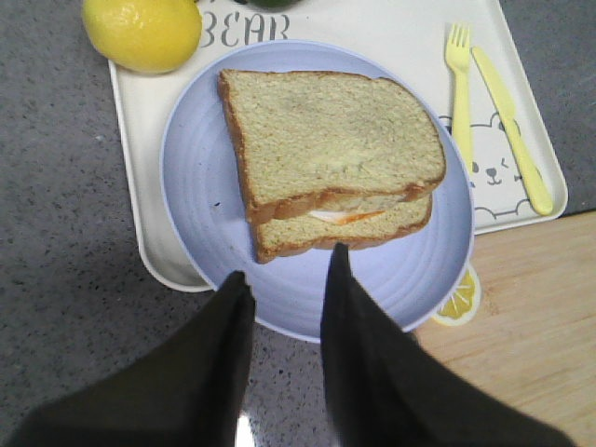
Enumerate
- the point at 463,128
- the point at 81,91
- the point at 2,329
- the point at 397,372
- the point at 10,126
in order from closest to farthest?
the point at 397,372, the point at 2,329, the point at 10,126, the point at 81,91, the point at 463,128

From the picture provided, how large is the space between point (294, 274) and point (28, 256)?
0.529 ft

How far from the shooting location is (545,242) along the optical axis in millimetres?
391

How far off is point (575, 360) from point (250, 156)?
1.004ft

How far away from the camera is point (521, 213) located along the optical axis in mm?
408

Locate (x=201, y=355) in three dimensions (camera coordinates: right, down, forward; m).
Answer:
(-0.017, 0.027, 0.081)

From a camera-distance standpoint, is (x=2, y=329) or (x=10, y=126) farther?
(x=10, y=126)

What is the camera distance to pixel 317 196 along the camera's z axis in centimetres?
26.1

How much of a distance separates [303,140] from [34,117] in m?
0.17

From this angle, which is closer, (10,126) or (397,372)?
(397,372)

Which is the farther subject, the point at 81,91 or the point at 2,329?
the point at 81,91

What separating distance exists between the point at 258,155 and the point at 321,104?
0.06 metres

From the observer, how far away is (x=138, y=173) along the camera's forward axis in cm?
30.6

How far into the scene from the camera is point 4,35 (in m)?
0.30

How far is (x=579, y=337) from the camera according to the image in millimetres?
373

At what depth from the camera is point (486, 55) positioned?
455 mm

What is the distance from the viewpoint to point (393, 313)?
0.980 ft

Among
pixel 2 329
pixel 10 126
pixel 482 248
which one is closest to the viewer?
pixel 2 329

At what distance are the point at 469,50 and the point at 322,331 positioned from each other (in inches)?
15.66

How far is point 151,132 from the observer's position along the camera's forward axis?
31.9 cm

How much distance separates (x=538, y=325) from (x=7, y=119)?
1.340 ft

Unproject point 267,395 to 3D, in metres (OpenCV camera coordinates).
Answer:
(-0.020, 0.123, 0.295)

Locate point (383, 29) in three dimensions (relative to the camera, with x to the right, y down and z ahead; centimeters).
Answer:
(7.7, -15.8, 41.9)
